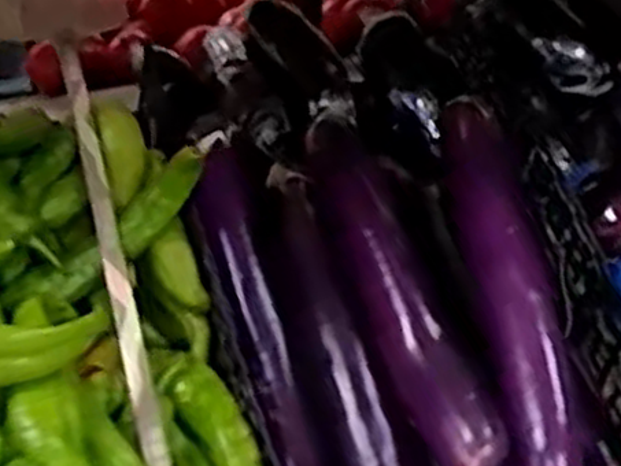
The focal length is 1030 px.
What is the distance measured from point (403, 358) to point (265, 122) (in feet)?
0.887

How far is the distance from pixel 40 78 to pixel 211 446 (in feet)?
1.833

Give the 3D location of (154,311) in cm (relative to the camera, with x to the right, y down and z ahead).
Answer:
(-13.6, 6.9, 88.6)

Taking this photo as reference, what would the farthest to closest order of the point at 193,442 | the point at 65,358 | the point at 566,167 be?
1. the point at 566,167
2. the point at 193,442
3. the point at 65,358

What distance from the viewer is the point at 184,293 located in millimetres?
855

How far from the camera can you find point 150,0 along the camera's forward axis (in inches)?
50.25

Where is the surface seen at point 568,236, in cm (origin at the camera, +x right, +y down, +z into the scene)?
(22.6, 0.3, 91.8)

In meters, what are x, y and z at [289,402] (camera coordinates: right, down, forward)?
(-0.017, 0.139, 0.845)

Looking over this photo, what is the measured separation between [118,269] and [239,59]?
0.290 metres

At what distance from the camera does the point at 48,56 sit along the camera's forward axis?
1.108m

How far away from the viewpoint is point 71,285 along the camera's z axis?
83.5 cm

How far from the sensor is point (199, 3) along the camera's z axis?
1.297 m

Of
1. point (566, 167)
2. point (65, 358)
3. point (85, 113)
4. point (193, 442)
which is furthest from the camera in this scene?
point (566, 167)

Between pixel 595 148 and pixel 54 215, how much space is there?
55.7cm

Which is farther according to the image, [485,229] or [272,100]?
[272,100]

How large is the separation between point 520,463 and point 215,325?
26.8 cm

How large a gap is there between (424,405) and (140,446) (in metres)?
0.210

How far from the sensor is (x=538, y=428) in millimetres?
750

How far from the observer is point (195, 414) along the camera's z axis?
2.597ft

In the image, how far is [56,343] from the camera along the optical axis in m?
0.680

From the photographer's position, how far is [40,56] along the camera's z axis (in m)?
1.118

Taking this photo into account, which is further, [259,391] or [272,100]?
[272,100]

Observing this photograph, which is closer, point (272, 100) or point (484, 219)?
point (484, 219)
